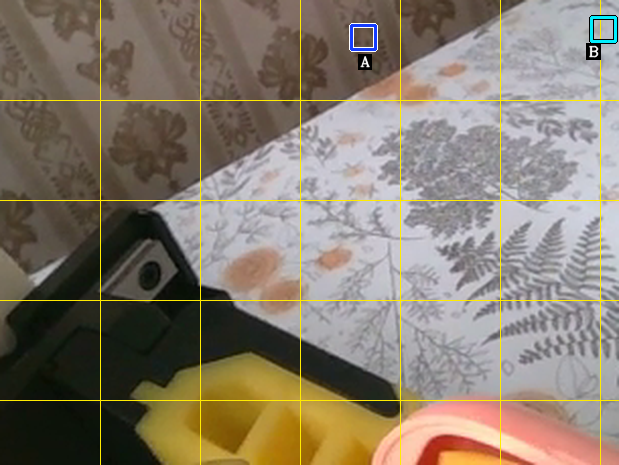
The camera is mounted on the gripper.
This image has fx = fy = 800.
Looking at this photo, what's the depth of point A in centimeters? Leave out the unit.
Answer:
71.0
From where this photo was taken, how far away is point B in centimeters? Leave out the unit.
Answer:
58.2
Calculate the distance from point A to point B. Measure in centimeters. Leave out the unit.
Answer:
21.6
